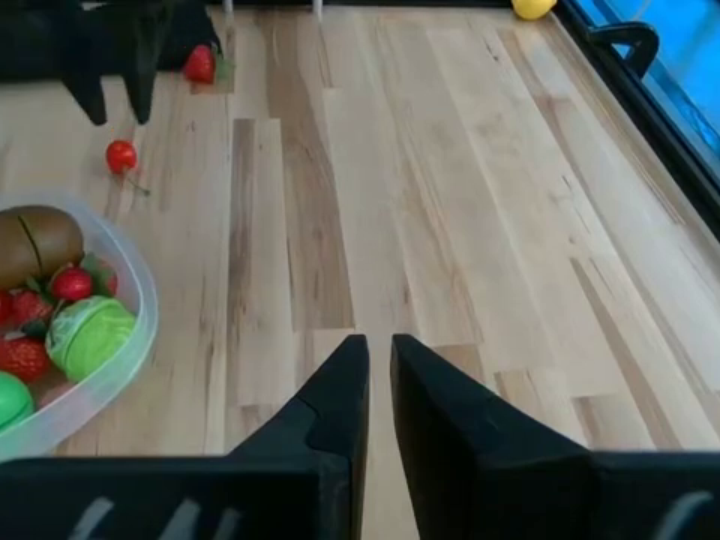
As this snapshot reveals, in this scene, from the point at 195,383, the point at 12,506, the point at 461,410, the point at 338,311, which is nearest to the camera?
the point at 12,506

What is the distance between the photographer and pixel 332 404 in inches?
2.79

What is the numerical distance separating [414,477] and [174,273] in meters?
0.303

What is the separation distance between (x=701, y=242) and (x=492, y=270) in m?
0.192

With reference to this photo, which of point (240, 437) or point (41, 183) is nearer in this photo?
point (240, 437)

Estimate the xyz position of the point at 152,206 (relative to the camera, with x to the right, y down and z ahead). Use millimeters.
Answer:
(-168, -51, 384)

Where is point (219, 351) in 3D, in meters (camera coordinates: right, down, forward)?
(-0.093, 0.054, 0.316)

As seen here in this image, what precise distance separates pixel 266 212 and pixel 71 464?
1.204ft

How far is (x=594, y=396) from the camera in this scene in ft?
1.063

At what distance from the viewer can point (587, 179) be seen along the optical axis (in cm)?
45.5

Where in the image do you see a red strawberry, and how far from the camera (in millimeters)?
(200,63), 472 millimeters

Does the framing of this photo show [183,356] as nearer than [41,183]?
Yes

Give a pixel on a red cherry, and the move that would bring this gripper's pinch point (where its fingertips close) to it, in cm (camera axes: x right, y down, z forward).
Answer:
[120, 155], offset (-20.3, -11.4, 28.1)

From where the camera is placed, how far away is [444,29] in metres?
0.596

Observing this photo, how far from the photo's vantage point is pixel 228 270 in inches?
13.97

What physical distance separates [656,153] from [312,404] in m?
0.530

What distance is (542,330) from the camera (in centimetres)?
35.1

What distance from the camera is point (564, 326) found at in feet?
1.165

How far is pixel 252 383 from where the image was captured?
305 millimetres
